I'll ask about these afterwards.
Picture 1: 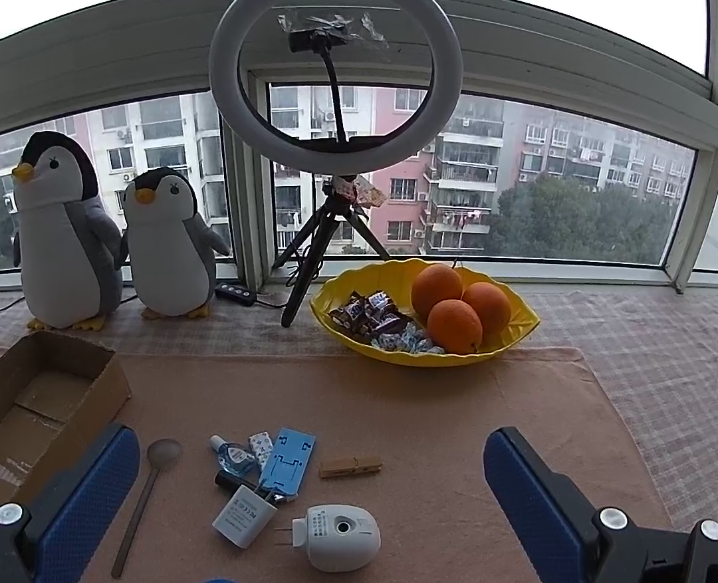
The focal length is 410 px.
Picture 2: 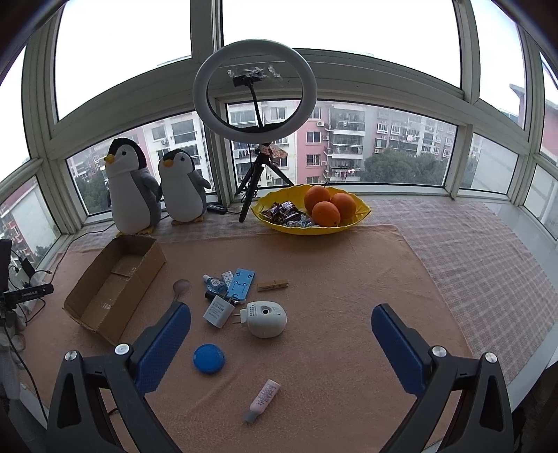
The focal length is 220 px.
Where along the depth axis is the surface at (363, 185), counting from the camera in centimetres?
70.8 centimeters

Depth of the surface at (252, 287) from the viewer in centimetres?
41.2 centimeters

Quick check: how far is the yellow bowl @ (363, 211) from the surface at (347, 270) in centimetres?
19.6 centimeters

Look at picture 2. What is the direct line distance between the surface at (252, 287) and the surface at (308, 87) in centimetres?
41.5 centimeters

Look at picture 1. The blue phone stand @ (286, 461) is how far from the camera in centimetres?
36.5 centimeters

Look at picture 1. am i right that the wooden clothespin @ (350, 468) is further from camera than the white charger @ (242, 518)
yes

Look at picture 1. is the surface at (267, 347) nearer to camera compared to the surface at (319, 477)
no

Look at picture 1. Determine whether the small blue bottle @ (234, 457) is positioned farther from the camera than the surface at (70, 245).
no

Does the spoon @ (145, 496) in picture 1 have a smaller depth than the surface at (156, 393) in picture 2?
no

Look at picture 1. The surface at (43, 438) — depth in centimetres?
34.6 centimeters

